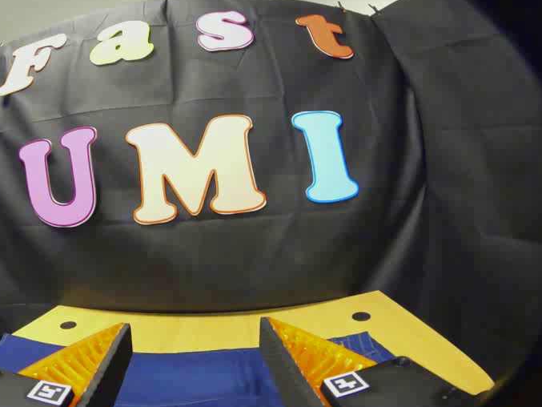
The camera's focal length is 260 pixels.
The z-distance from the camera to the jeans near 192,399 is 30.5 cm.
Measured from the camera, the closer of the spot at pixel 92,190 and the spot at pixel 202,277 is the spot at pixel 92,190.
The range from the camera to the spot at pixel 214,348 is 51.8 cm.
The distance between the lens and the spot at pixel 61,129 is 54.0 cm.
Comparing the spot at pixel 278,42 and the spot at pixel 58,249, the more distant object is the spot at pixel 278,42.
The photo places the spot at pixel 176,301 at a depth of 67.7 cm.
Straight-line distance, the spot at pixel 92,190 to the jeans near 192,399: 63.0 cm.
